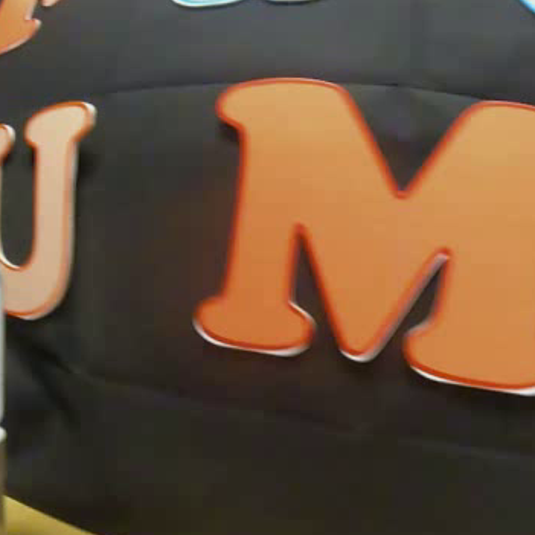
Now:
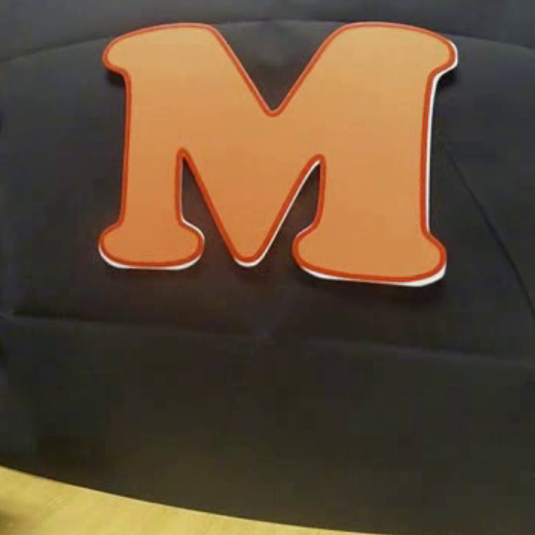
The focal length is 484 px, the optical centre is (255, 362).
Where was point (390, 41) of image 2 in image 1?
[528, 127]
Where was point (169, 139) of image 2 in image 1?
[286, 211]
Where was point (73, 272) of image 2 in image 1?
[162, 338]
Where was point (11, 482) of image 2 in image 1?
[61, 534]
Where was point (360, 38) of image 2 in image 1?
[496, 120]
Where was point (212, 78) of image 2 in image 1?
[338, 147]
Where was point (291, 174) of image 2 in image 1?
[414, 266]
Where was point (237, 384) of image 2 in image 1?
[324, 474]
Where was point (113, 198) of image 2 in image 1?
[217, 267]
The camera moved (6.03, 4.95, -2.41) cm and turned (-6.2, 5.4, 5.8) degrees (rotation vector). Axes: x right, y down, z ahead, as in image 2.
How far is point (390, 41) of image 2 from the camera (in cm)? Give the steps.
Same point in image 1: (528, 127)
Lens distortion: too large to triangulate
Depth ≈ 38.0 cm
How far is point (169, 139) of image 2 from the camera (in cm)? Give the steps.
Same point in image 1: (286, 211)
Lens distortion: too large to triangulate
Depth ≈ 46.4 cm
